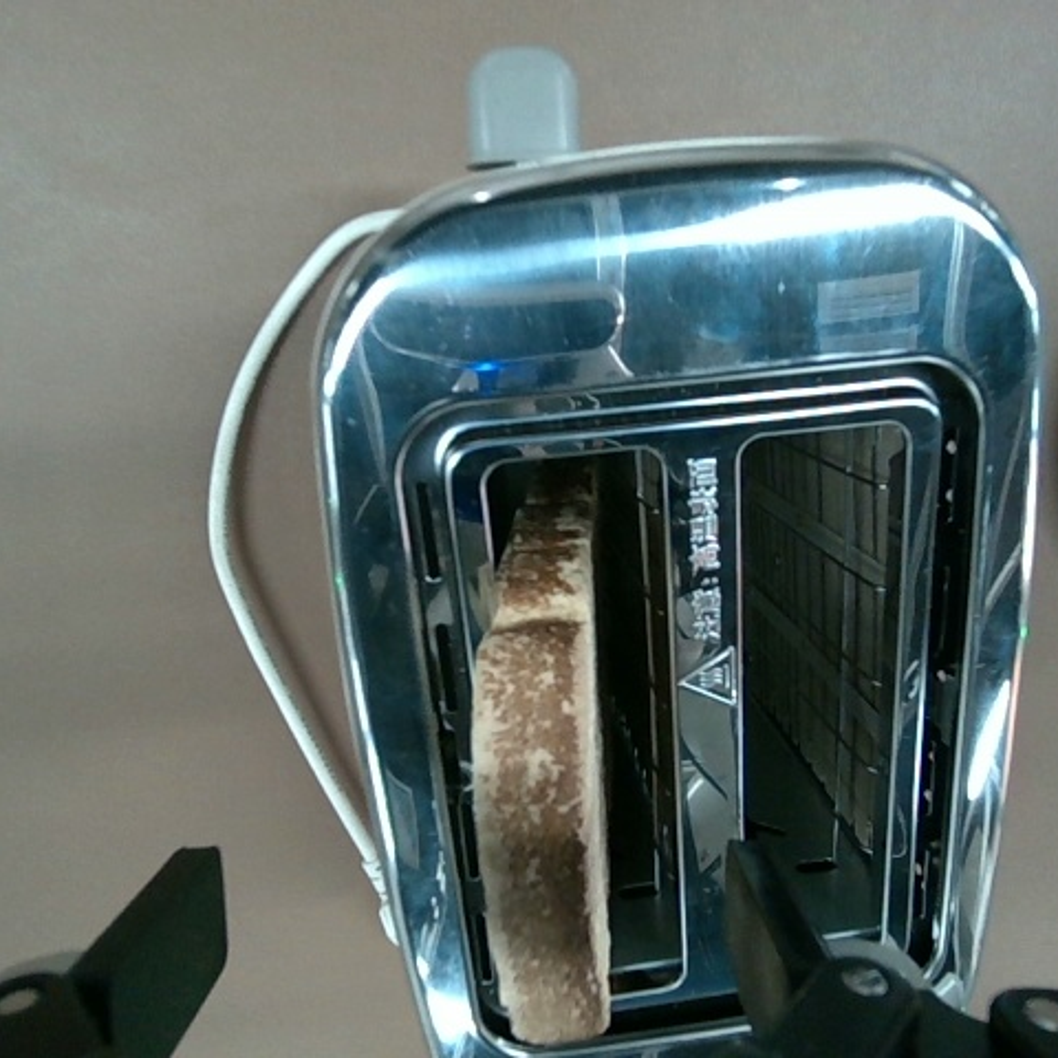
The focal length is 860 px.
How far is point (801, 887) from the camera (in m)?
0.225
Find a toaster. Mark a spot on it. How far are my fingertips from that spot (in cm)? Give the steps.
Where the fingertips would meet: pixel (480, 861), depth ≈ 16.4 cm
Toaster: pixel (774, 336), depth ≈ 16.4 cm
Ahead = object depth - fingertip depth = 16.4 - 16.4 = 0.0 cm
Right of the fingertips ≈ 5.7 cm
Down from the fingertips ≈ -10.1 cm
Distance = sqrt(ahead^2 + right^2 + down^2) = sqrt(0.0^2 + 5.7^2 + (-10.1)^2) = 11.6 cm
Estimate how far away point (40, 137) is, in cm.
30.5
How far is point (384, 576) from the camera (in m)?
0.174
